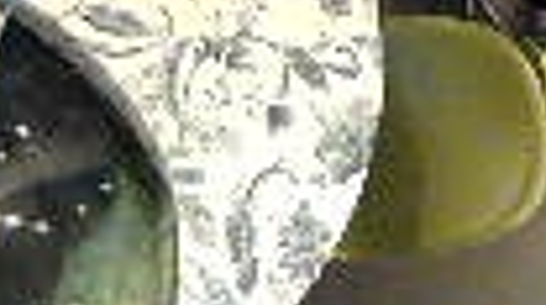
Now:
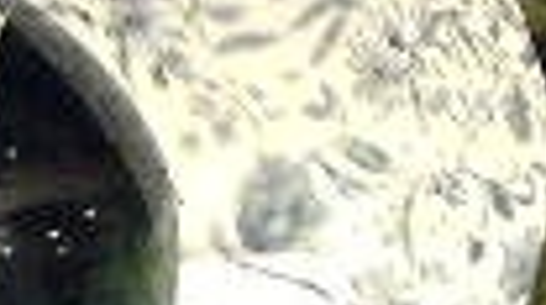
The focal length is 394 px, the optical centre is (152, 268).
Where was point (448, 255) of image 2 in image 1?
[237, 122]
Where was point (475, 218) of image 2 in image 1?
[270, 85]
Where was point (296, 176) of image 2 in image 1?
hidden
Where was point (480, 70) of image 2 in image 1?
out of view
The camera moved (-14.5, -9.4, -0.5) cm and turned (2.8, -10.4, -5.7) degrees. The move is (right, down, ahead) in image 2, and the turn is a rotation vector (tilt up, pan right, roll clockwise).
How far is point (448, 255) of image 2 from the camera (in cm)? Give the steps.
In image 1: (237, 122)
Lens distortion: too large to triangulate
Depth ≈ 33.5 cm
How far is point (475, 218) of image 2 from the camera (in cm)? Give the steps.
In image 1: (270, 85)
Lens distortion: too large to triangulate
Depth ≈ 33.9 cm
